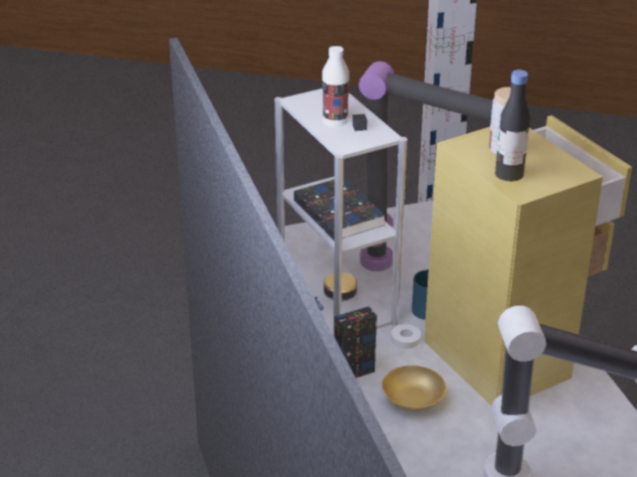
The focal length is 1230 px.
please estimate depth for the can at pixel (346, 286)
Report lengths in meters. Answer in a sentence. The can at pixel (346, 286) lies at roughly 3.06 m from the camera.
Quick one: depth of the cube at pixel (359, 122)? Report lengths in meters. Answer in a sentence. From where the picture was taken, the cube at pixel (359, 122) is about 2.73 m away.
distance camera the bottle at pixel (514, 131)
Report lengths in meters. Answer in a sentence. Looking through the camera, the bottle at pixel (514, 131) is about 2.45 m away.
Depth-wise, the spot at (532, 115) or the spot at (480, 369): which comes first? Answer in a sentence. Between the spot at (532, 115) and the spot at (480, 369), the lens is nearest to the spot at (480, 369).
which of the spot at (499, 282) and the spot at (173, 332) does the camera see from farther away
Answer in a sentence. Of the spot at (499, 282) and the spot at (173, 332), the more distant from the viewpoint is the spot at (173, 332).
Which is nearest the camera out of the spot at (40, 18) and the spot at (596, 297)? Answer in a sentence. In this photo, of the spot at (40, 18) and the spot at (596, 297), the one closer to the camera is the spot at (596, 297).
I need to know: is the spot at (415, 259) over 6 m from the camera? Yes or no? No
